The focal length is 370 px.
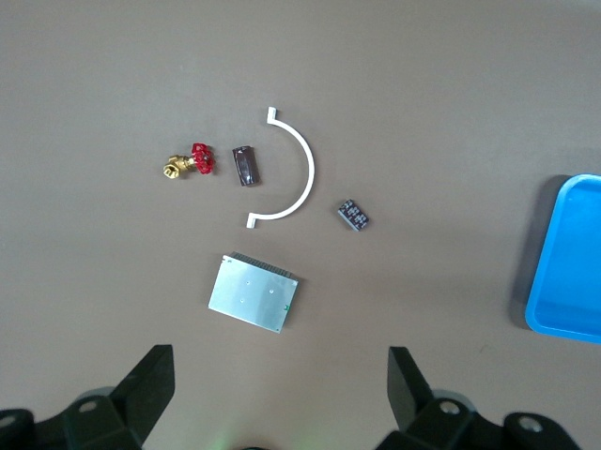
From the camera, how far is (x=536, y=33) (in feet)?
1.80

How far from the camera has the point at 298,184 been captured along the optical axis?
61.2cm

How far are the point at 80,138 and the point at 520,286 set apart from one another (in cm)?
79.8

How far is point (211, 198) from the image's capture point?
62.7 cm

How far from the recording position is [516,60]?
1.829ft

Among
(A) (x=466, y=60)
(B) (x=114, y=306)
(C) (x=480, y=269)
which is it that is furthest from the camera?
(B) (x=114, y=306)

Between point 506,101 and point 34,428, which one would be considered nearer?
point 34,428

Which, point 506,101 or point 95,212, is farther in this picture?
point 95,212

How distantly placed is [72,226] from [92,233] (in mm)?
39

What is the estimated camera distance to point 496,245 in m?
0.61

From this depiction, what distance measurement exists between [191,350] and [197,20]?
0.57m

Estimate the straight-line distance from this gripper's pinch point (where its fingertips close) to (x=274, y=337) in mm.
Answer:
516

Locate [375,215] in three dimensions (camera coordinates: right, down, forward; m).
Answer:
(0.120, -0.023, 0.612)

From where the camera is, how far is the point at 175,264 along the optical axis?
0.65 metres

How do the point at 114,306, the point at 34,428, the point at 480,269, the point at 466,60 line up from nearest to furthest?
the point at 34,428 < the point at 466,60 < the point at 480,269 < the point at 114,306

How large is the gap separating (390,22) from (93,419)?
62.4cm

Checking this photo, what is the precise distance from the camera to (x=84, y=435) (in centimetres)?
9.0

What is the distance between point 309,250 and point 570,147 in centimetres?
45.0

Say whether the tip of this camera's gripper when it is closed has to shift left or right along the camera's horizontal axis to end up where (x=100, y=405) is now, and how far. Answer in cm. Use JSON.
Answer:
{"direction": "left", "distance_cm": 4.9}

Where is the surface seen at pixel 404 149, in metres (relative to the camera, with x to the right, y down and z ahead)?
(0.164, -0.129, 0.591)

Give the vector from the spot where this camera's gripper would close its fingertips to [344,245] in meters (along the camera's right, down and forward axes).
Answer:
(0.080, -0.035, 0.459)

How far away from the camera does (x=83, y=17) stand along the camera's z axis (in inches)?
23.30

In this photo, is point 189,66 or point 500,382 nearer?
point 189,66

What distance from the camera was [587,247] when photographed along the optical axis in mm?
593

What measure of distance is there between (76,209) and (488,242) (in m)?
0.72

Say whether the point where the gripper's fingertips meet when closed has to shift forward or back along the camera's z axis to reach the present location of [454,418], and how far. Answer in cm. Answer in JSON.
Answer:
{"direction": "back", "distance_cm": 6.5}

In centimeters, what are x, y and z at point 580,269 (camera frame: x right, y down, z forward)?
(46.2, 6.8, 60.0)
